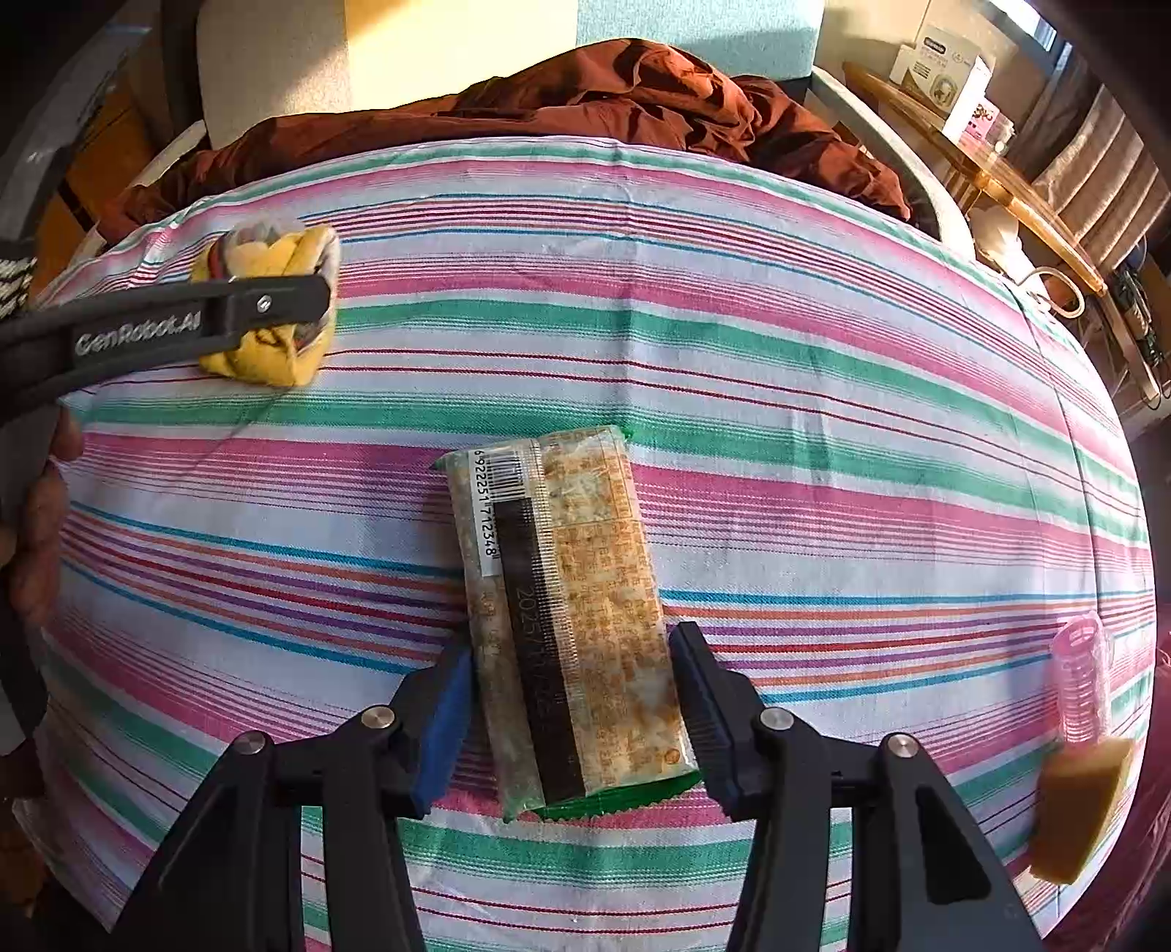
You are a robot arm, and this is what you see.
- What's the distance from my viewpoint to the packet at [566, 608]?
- Approximately 4.3 inches.
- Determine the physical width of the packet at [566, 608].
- My estimate is 1.9 inches.
